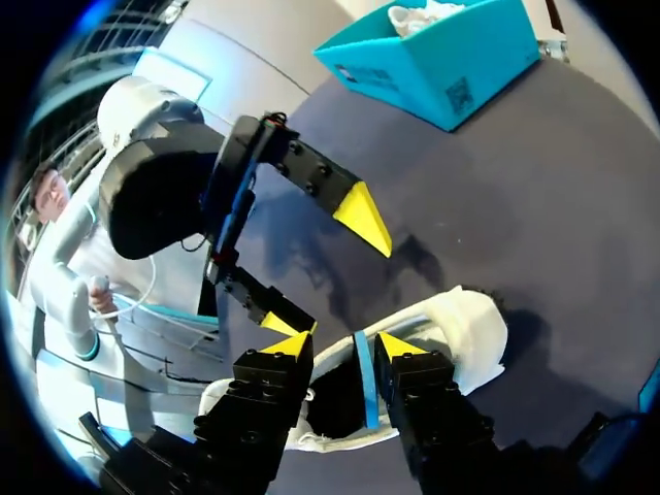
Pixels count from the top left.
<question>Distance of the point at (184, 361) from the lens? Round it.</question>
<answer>approx. 63 in</answer>
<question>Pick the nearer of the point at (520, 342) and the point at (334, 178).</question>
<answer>the point at (334, 178)</answer>
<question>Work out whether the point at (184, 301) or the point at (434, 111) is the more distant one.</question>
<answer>the point at (184, 301)</answer>
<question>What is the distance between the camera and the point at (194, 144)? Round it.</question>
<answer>approx. 4 in</answer>
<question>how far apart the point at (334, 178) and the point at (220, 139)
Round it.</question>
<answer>approx. 4 in</answer>
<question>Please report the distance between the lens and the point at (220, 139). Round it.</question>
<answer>approx. 5 in</answer>
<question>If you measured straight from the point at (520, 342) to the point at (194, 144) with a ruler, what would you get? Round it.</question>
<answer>approx. 11 in</answer>
